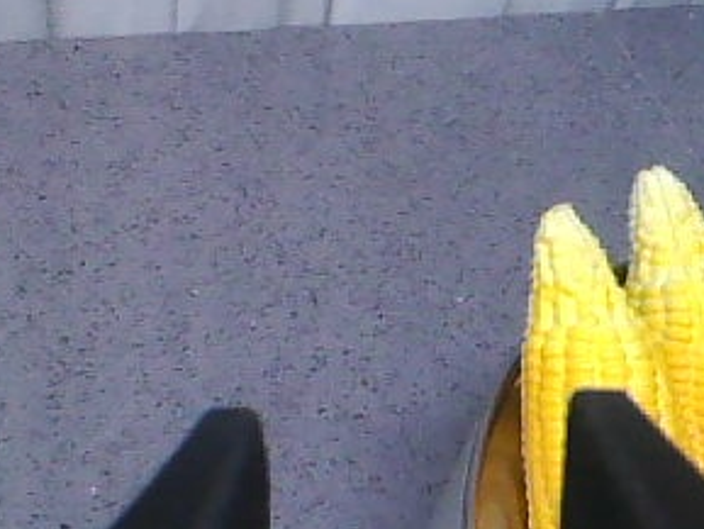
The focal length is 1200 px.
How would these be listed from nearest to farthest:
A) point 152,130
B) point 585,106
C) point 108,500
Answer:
point 108,500, point 152,130, point 585,106

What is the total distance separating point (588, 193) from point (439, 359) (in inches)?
5.49

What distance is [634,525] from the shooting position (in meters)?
0.093

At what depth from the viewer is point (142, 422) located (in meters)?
0.472

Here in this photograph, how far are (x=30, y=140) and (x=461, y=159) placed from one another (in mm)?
206

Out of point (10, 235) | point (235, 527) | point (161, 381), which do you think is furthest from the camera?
point (10, 235)

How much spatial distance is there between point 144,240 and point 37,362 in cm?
7.7

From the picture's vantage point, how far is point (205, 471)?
10.2 cm

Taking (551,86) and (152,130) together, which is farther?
(551,86)

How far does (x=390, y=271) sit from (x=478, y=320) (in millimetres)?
45

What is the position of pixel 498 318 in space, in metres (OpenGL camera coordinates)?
(0.064, -0.024, -0.531)

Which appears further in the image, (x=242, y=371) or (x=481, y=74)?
(x=481, y=74)

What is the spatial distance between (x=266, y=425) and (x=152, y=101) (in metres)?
0.198

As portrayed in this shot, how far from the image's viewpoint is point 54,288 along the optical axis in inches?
20.10

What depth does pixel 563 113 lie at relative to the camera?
636 millimetres

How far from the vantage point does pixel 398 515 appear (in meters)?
0.458

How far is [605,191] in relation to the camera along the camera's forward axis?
598mm

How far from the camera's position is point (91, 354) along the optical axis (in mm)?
490

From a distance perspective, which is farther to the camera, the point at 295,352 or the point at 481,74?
the point at 481,74

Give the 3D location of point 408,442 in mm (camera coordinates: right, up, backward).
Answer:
(22, -70, -481)

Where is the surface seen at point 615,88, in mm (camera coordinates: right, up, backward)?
(146, 97, -658)

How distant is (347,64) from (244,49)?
5.5 centimetres

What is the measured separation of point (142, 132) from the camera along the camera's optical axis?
1.906 feet
